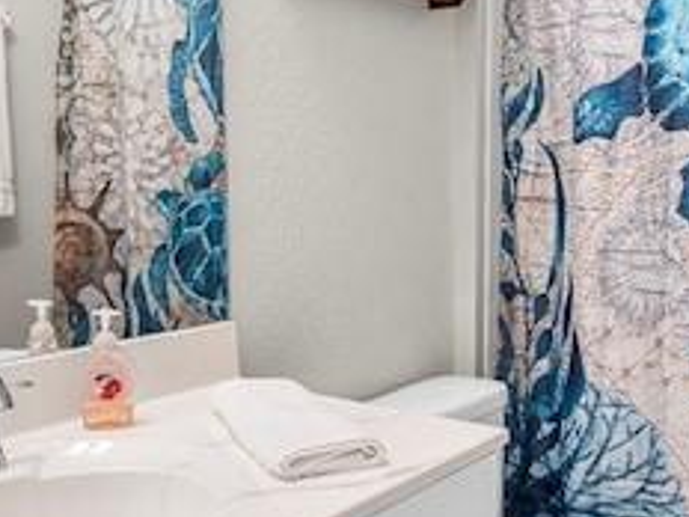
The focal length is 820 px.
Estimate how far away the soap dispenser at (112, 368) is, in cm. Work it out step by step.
Endpoints: (109, 308), (108, 429)
Actual span ≈ 16.7 cm
Apparent span = √((109 - 108)² + (429 - 308)²) = 121 px
Depth = focal length · actual span / apparent span = 820 · 16.7 / 121 = 113.2 cm
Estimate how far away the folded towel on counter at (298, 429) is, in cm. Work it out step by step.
Endpoints: (217, 386), (361, 471)
Actual span ≈ 20.3 cm
Apparent span = √((361 - 217)² + (471 - 386)²) = 167 px
Depth = focal length · actual span / apparent span = 820 · 20.3 / 167 = 99.7 cm
